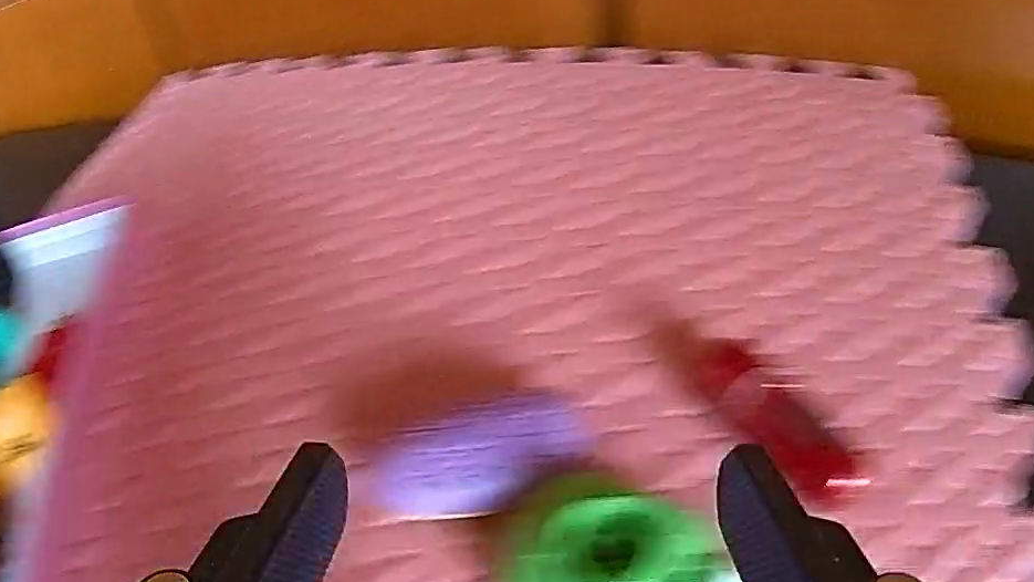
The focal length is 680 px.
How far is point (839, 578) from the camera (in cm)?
7.5
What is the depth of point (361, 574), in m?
0.210
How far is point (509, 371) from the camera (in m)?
0.266
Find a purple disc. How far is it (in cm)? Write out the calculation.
Pixel: (468, 463)
Opposite edges: (380, 501), (576, 416)
Size in the image = √((576 - 380)² + (501 - 416)²) = 214 px
Actual size ≈ 7.0 cm
Distance from the camera = focal length · actual size / size in the image = 680 · 7.0 / 214 = 22.2 cm
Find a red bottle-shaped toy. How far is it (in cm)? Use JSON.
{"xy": [726, 373], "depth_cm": 22.8}
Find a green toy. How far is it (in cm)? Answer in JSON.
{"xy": [609, 572], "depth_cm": 16.7}
